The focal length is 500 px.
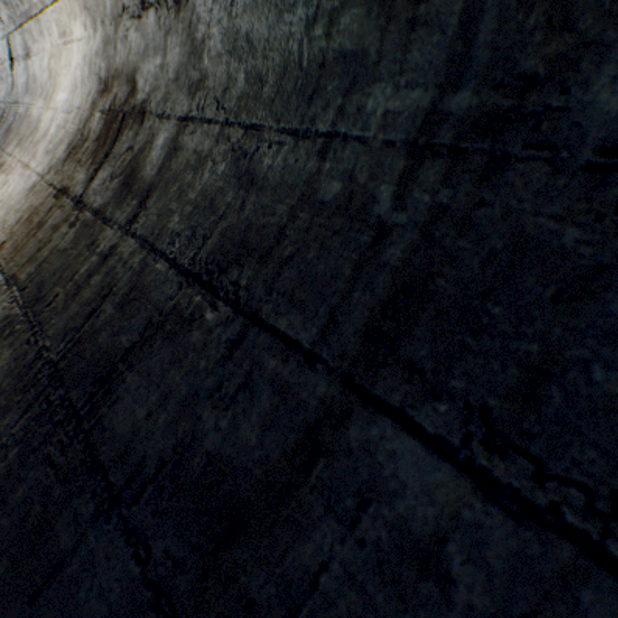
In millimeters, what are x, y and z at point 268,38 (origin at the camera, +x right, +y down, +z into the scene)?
(-82, -546, 977)

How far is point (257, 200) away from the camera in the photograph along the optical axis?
0.90 metres

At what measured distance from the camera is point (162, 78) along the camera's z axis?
141 centimetres

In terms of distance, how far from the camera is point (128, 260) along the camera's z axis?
1143 mm

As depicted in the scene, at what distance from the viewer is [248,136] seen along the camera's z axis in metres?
0.99

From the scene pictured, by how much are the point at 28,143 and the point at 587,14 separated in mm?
2806

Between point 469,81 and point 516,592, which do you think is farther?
point 469,81

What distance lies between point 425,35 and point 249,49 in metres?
0.49

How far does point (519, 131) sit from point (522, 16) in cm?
14

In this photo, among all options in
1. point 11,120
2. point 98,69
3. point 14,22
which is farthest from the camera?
point 11,120

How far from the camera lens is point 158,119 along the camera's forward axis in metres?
1.37

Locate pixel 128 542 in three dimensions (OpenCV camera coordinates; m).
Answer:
(-0.24, 0.31, 0.67)

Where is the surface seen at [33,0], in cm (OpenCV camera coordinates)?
(-151, -169, 262)

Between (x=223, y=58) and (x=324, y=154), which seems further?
(x=223, y=58)

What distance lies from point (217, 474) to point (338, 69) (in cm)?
66

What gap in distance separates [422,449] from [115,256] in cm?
94

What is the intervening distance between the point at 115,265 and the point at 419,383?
872 millimetres

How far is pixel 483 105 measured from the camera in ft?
1.97

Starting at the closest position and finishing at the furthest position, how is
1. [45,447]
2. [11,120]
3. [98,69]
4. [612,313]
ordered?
[612,313], [45,447], [98,69], [11,120]

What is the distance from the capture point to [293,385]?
0.65 meters

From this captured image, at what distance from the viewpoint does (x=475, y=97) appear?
611 mm

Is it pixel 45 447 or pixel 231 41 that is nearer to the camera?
pixel 45 447

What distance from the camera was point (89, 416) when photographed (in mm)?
883
